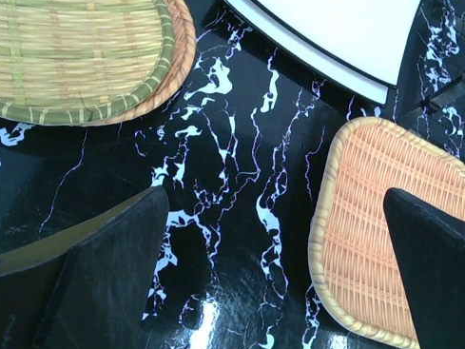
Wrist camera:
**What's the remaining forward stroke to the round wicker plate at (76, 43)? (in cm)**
~17.1 cm

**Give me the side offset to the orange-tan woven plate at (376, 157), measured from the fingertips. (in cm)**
right: 9.1 cm

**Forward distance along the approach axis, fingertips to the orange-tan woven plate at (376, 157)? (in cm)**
~15.0 cm

